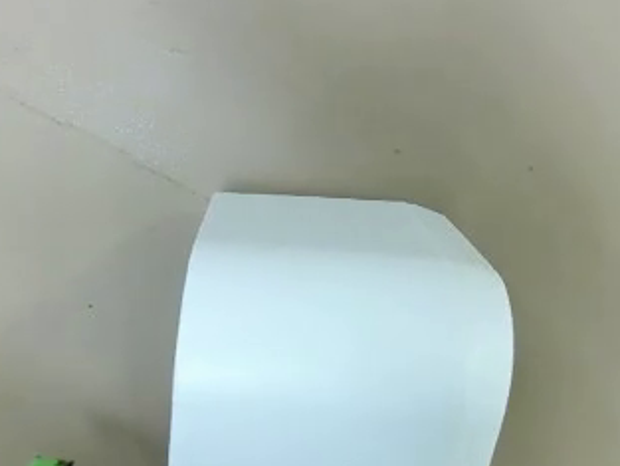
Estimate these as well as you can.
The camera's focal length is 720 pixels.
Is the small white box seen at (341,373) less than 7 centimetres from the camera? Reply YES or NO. NO.
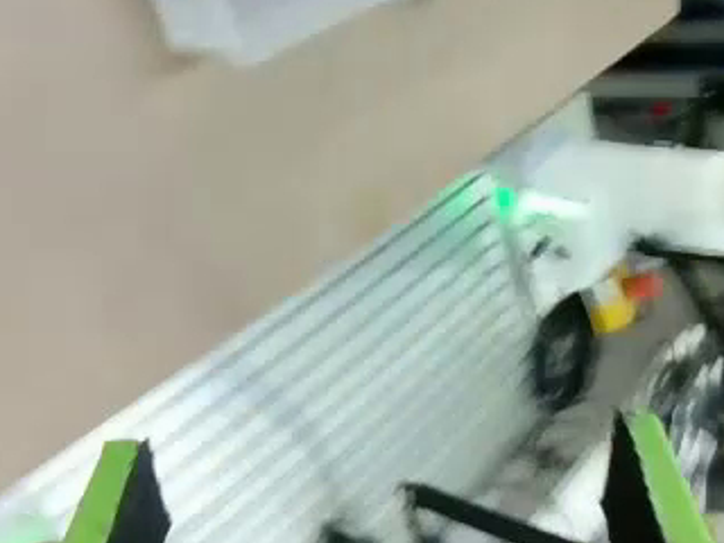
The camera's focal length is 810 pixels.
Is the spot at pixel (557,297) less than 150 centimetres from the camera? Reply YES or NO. YES.
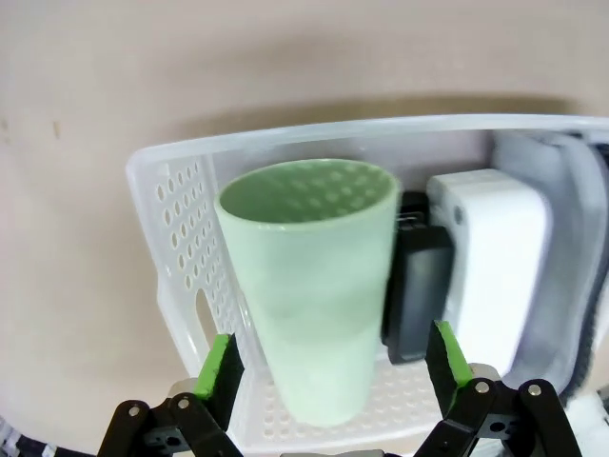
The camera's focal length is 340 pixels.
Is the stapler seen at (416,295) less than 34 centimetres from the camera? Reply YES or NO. YES.
